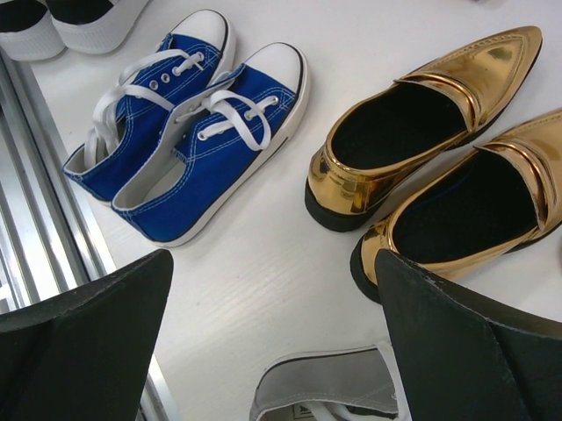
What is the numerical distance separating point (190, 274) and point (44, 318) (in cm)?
26.6

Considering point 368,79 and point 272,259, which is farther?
point 368,79

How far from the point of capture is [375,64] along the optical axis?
0.39m

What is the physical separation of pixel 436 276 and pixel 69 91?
470mm

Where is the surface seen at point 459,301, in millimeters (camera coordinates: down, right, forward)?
(23, 47, 90)

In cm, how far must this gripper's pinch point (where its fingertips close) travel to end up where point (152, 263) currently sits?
4.9

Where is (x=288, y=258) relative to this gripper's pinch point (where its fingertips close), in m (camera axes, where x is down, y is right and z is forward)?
(0.023, 0.011, 0.184)

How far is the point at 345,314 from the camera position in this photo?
1.025 ft

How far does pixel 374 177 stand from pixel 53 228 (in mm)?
335

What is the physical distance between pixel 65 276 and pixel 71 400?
1.048 feet

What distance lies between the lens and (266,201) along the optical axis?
1.155 feet

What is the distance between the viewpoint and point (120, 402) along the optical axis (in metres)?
0.10

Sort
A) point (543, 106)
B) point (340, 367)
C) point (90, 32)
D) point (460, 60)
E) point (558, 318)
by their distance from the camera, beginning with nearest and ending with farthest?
point (340, 367) < point (558, 318) < point (460, 60) < point (543, 106) < point (90, 32)

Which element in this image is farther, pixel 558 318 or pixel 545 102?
pixel 545 102

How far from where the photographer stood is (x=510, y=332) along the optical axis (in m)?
0.07

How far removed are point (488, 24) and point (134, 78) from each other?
39.7cm

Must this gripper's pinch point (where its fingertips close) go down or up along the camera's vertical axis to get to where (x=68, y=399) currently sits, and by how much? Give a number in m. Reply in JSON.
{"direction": "down", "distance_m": 0.022}

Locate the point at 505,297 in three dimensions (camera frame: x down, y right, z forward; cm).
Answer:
(7.6, 20.1, 30.4)

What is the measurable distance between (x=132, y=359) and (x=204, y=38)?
0.35 meters

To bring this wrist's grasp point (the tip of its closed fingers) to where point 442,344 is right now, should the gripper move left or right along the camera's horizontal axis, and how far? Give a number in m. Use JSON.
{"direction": "right", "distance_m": 0.046}

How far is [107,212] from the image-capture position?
1.196 feet

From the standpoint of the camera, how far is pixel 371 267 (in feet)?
0.88

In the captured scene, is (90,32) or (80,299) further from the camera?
(90,32)

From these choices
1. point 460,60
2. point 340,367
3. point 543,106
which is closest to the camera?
point 340,367

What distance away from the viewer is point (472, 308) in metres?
0.09

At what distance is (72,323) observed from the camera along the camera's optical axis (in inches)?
3.09

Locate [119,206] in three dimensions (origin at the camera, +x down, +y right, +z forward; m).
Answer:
(-0.006, -0.131, 0.279)
